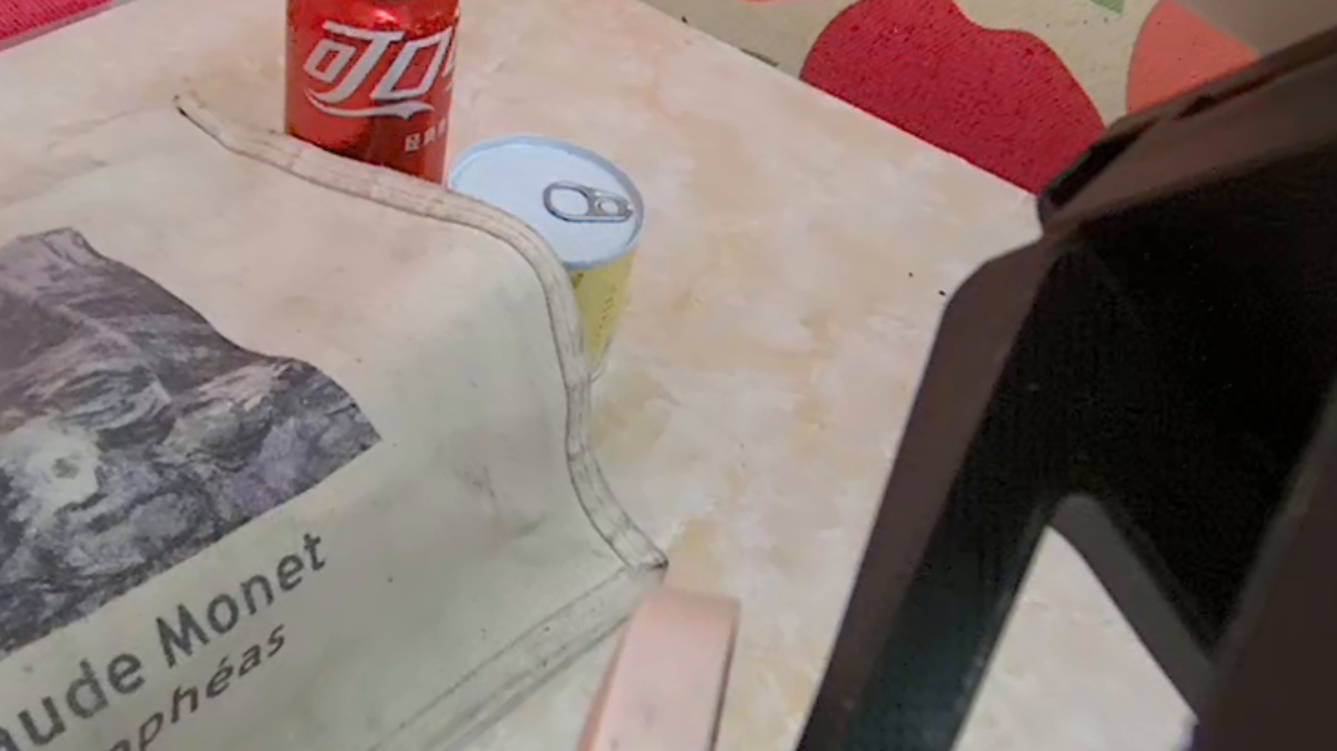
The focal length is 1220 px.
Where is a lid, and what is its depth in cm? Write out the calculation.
Pixel: (539, 177)
Endpoints: (484, 144), (634, 244)
Size in the image = √((634 − 484)² + (244 − 144)²) = 180 px
Real size ≈ 7.1 cm
Depth = focal length × real size / size in the image = 1220 × 7.1 / 180 = 48.1 cm
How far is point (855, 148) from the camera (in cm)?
64.4
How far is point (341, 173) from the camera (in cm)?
44.9
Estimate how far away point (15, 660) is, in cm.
26.7
